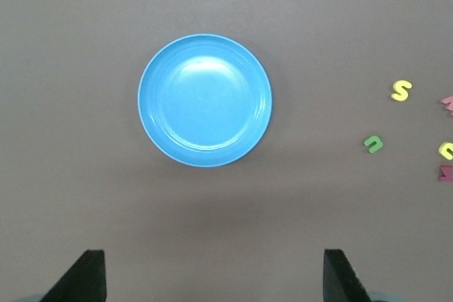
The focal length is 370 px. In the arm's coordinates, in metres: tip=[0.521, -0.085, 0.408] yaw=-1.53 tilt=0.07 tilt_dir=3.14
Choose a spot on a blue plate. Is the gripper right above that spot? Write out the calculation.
Blue plate: at (205, 101)
Spot straight below the gripper: (233, 116)
Gap right in the image ≈ -0.041 m
Gap up in the image ≈ 0.024 m
Image right, in the arm's axes = (cos(yaw), sin(yaw)) = (cos(-1.53), sin(-1.53)) = (0.041, -0.999)
Image up, in the arm's axes = (-sin(yaw), cos(yaw)) = (0.999, 0.041)
Move = gap right × image right + gap up × image up = -0.041 × (0.041, -0.999) + 0.024 × (0.999, 0.041) = (0.022, 0.042) m
Goal = tip + move = (0.521, -0.085) + (0.022, 0.042) = (0.543, -0.043) m
Length of the move = √(0.022² + 0.042²) = 0.047 m
Lined up (within 0.02 m)? 0.047 ≥ 0.02, so no
